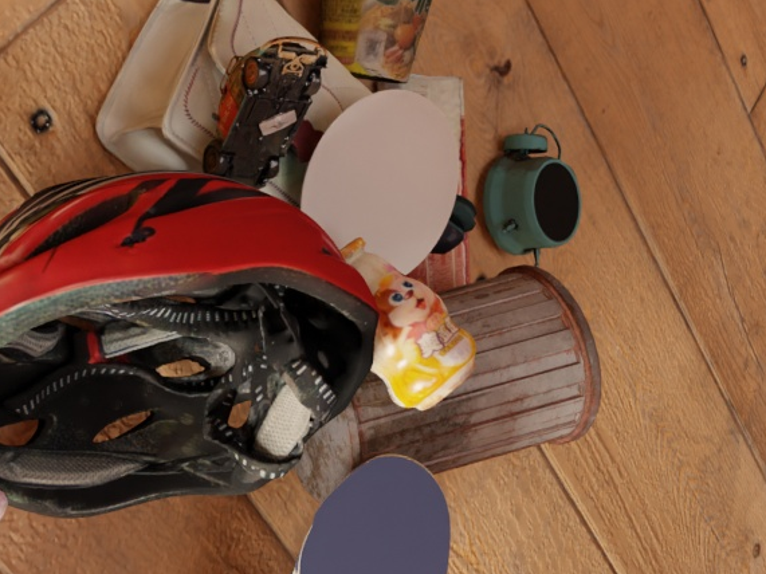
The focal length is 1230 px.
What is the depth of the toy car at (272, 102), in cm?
72.7
